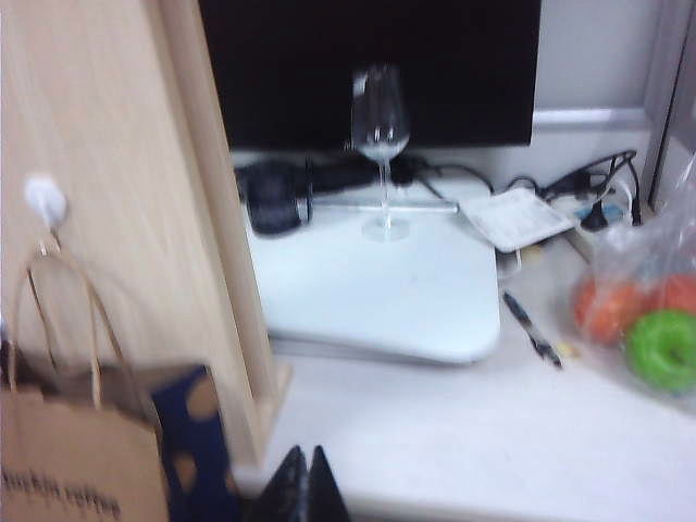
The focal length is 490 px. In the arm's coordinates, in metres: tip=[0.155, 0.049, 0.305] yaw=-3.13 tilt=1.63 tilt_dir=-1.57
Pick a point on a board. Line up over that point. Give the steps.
Board: pixel (110, 129)
Where the gripper would land: below the picture
Gap right in the picture ≈ -0.146 m
Gap up in the picture ≈ 0.243 m
Picture right, in the arm's axes = (cos(yaw), sin(yaw)) = (cos(-3.13), sin(-3.13)) = (-1.000, -0.012)
Picture up, in the arm's axes = (-sin(yaw), cos(yaw)) = (0.012, -1.000)
Move = gap right × picture right + gap up × picture up = -0.146 × (-1.000, -0.012) + 0.243 × (0.012, -1.000) = (0.149, -0.241) m
Goal = tip + move = (0.155, 0.049) + (0.149, -0.241) = (0.304, -0.192) m
Distance to move = √(0.149² + (-0.241)²) = 0.283 m
Lined up to begin with (within 0.02 m)? 0.283 ≥ 0.02, so no
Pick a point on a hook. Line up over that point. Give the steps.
Hook: pixel (45, 198)
Where the gripper would land: below the picture
Gap right in the picture ≈ -0.206 m
Gap up in the picture ≈ 0.244 m
Picture right, in the arm's axes = (cos(yaw), sin(yaw)) = (cos(-3.13), sin(-3.13)) = (-1.000, -0.012)
Picture up, in the arm's axes = (-sin(yaw), cos(yaw)) = (0.012, -1.000)
Move = gap right × picture right + gap up × picture up = -0.206 × (-1.000, -0.012) + 0.244 × (0.012, -1.000) = (0.209, -0.242) m
Goal = tip + move = (0.155, 0.049) + (0.209, -0.242) = (0.364, -0.193) m
Distance to move = √(0.209² + (-0.242)²) = 0.320 m
Lined up to begin with (within 0.02 m)? 0.320 ≥ 0.02, so no
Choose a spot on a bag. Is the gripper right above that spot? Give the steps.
Bag: pixel (65, 467)
Where the gripper would land: below the picture
Gap right in the picture ≈ -0.225 m
Gap up in the picture ≈ 0.180 m
Picture right, in the arm's axes = (cos(yaw), sin(yaw)) = (cos(-3.13), sin(-3.13)) = (-1.000, -0.012)
Picture up, in the arm's axes = (-sin(yaw), cos(yaw)) = (0.012, -1.000)
Move = gap right × picture right + gap up × picture up = -0.225 × (-1.000, -0.012) + 0.180 × (0.012, -1.000) = (0.227, -0.177) m
Goal = tip + move = (0.155, 0.049) + (0.227, -0.177) = (0.382, -0.128) m
Distance to move = √(0.227² + (-0.177)²) = 0.288 m
Lined up (within 0.02 m)? 0.288 ≥ 0.02, so no
